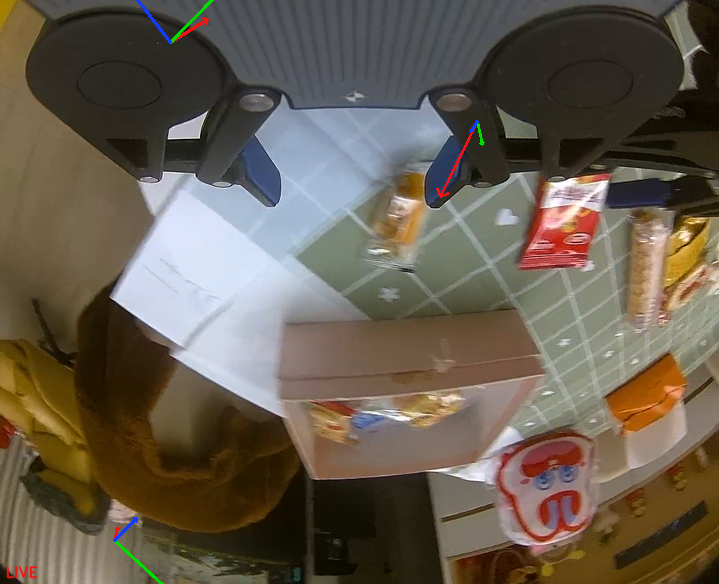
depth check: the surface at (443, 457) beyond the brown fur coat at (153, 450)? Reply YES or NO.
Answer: NO
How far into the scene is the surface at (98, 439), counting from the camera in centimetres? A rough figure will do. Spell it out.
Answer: thirty-six centimetres
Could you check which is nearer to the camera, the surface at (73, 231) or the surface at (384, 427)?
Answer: the surface at (384, 427)
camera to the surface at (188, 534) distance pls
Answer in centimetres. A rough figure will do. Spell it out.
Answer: one hundred eighteen centimetres
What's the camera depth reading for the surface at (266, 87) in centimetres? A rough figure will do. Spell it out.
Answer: five centimetres
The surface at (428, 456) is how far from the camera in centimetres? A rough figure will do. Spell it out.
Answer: thirty-four centimetres
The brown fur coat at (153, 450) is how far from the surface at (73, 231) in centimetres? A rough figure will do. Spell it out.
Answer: one hundred nine centimetres
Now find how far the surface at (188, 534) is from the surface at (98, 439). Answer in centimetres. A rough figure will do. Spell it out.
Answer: one hundred forty-one centimetres
